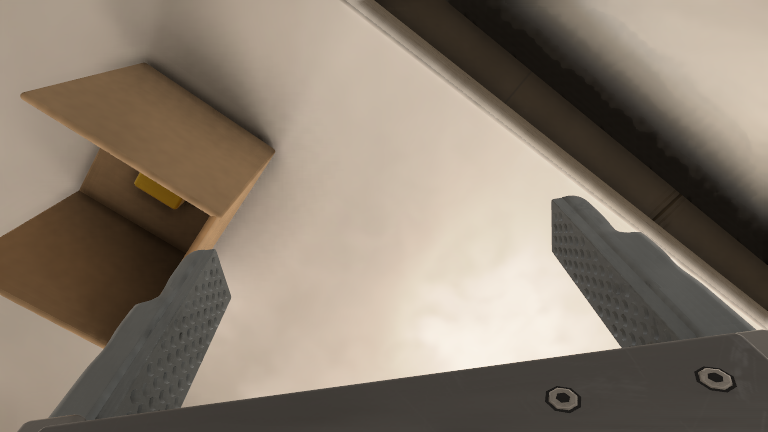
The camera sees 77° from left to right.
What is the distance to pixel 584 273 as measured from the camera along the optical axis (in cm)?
13.7

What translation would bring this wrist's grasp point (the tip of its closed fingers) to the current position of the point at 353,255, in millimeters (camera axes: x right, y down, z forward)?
(-19, 13, 130)

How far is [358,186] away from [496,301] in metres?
0.114

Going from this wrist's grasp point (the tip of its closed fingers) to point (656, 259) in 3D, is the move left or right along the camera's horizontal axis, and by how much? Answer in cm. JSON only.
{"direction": "right", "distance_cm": 6.5}

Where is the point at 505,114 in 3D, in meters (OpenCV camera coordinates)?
(0.191, -0.159, 0.760)

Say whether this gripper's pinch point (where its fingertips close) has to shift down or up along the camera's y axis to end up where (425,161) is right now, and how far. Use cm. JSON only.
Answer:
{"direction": "up", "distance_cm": 4.1}

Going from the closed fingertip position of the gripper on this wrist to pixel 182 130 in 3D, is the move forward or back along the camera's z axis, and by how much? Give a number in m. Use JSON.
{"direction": "forward", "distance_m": 0.055}

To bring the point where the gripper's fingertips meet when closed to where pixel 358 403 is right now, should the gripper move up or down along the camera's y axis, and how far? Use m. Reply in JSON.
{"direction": "down", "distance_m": 0.016}

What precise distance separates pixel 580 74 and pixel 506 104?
0.626 m

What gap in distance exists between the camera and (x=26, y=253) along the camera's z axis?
225 mm

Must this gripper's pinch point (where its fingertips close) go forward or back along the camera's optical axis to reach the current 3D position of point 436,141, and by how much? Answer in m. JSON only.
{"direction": "forward", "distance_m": 0.100}

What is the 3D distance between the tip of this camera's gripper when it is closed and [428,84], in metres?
0.120

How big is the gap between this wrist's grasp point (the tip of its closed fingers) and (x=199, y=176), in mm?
88

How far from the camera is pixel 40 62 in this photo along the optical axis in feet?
0.830

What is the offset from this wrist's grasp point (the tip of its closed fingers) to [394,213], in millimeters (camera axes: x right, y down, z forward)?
(6, -13, 118)

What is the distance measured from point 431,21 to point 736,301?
2.924ft

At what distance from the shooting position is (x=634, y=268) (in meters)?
0.114

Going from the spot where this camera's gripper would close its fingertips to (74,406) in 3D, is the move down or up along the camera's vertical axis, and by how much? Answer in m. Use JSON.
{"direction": "down", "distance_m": 0.028}

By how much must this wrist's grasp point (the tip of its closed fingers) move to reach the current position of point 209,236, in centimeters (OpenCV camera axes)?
(-6.9, -0.3, 2.7)

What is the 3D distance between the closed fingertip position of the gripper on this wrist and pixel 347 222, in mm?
124
